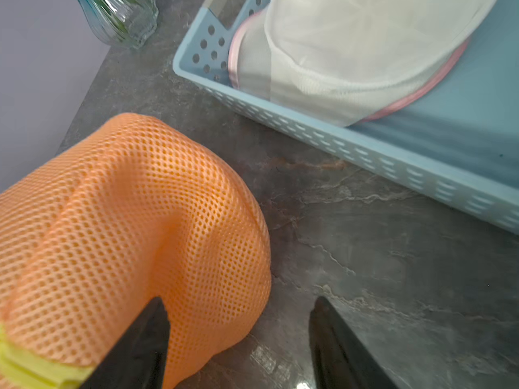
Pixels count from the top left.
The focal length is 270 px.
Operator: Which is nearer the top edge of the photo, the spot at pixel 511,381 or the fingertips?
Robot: the fingertips
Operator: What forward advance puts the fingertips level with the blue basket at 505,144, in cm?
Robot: 9.5 cm
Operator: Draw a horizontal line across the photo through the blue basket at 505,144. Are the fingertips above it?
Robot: no
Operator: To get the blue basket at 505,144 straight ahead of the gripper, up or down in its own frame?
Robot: up
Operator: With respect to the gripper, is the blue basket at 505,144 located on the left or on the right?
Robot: right
